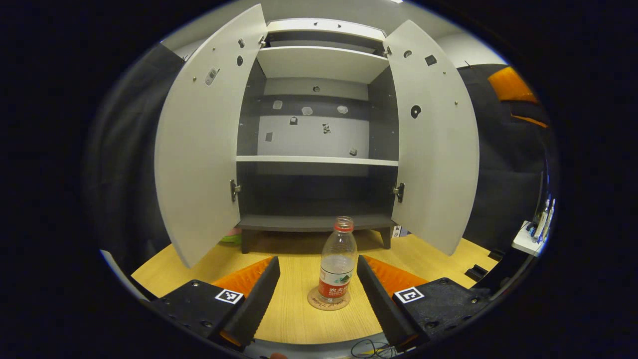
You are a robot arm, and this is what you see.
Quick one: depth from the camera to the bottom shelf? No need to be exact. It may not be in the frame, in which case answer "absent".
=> Maybe 425 millimetres.
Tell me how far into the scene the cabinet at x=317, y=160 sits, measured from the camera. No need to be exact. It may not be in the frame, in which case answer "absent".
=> I'd say 387 millimetres.
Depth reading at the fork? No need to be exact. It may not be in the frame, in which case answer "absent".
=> absent
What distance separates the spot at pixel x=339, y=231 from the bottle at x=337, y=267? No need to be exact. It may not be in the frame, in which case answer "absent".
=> Best guess: 65 millimetres.
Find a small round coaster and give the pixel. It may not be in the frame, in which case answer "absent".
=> x=326, y=302
